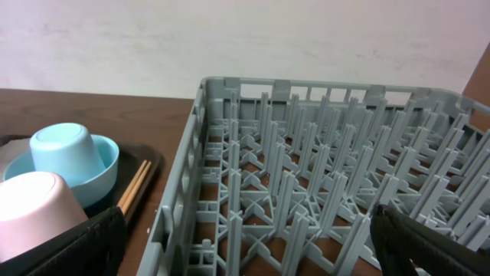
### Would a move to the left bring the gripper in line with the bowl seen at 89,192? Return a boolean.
True

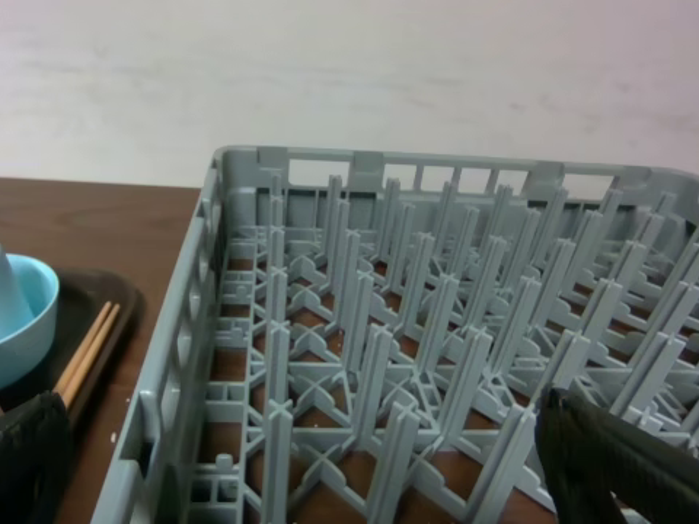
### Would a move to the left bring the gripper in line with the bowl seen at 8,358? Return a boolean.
True

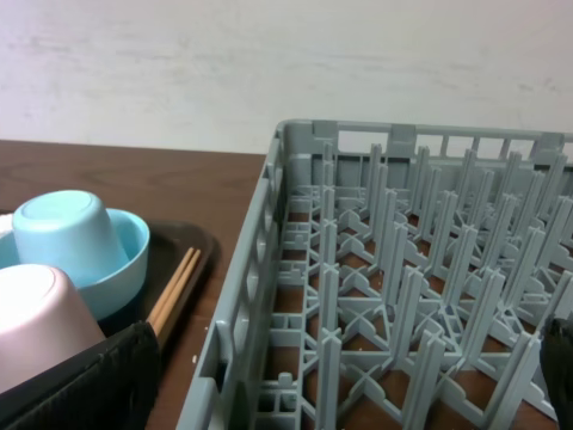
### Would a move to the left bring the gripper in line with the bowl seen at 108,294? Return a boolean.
True

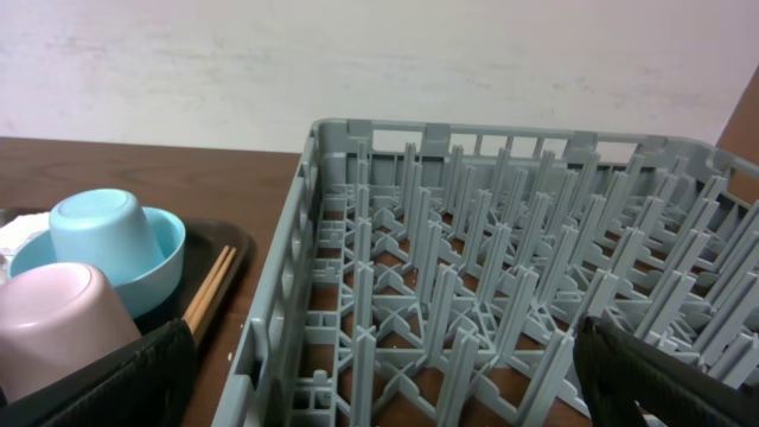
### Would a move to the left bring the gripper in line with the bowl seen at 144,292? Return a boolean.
True

